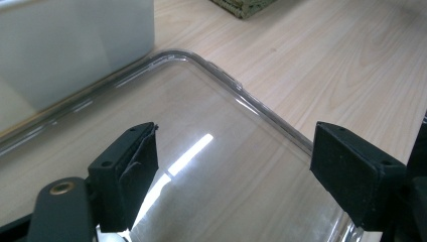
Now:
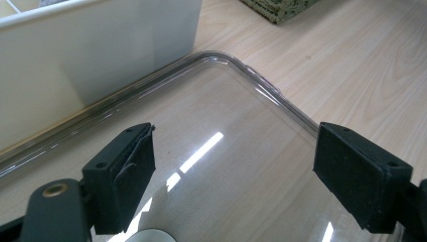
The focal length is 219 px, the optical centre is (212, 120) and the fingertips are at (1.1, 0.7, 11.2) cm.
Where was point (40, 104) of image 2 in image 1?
out of view
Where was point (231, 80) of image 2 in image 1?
[192, 77]
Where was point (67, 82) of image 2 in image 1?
[11, 89]
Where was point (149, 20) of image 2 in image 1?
[92, 21]
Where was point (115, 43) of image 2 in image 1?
[57, 46]
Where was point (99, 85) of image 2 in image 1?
[50, 89]
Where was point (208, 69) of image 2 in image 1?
[170, 67]
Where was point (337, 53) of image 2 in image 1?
[304, 44]
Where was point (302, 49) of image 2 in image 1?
[268, 42]
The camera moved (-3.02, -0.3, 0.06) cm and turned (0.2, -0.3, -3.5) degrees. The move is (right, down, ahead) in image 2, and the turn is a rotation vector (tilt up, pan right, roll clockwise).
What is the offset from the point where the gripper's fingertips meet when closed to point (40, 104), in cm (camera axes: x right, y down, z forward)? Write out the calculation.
Same point in image 1: out of view, so can't triangulate
Depth by eye ≈ 12.0 cm
Right of the camera ≈ -9.6 cm
Down from the camera ≈ -0.9 cm
From the fingertips = (right, down, depth) - fingertips = (-9.6, -0.9, 12.0) - (1.1, 0.7, 11.2) = (-10.7, -1.6, 0.8) cm
Between the fingers? no
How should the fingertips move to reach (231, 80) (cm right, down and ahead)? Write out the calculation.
Same point in image 1: (192, 77)
Lens distortion: small
Corrected for the turn = (192, 77) rotated by (-0.2, 0.3, 3.5) degrees = (196, 77)
Disparity in x = 196 - 231 = -35 px
Pixels from centre = 196 - 212 = -16 px
Depth = (focal length × move right - pixels from centre × move ahead) / disparity = (219 × (-3.02) - (-16) × 0.06) / (-35) = (-661.38 - (-0.96)) / (-35) = -660.42 / (-35) = 18.9 cm
Right of the camera = (x - centre x) × depth / focal length = (231 - 212) × 18.9 / 219 = 1.6 cm
Down from the camera = (y - centre y) × depth / focal length = (80 - 120) × 18.9 / 219 = -3.5 cm
From the fingertips = (right, down, depth) - fingertips = (1.6, -3.5, 18.9) - (1.1, 0.7, 11.2) = (0.5, -4.2, 7.7) cm
Between the fingers? no
